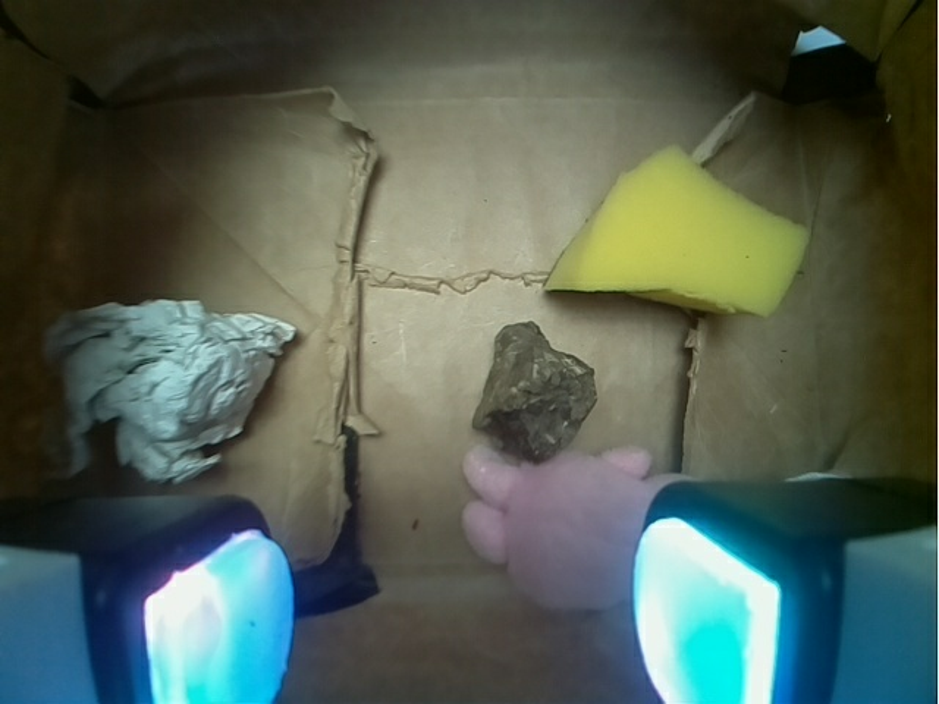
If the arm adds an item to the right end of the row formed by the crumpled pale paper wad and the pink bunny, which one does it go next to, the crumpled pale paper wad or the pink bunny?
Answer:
the pink bunny
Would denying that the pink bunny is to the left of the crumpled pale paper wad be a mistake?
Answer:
no
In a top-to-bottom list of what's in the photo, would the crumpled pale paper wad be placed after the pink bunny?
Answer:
no
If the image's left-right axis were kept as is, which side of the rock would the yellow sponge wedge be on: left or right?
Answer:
right
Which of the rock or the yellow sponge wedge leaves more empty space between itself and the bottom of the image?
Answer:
the yellow sponge wedge
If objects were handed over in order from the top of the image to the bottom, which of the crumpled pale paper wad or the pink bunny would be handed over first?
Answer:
the crumpled pale paper wad
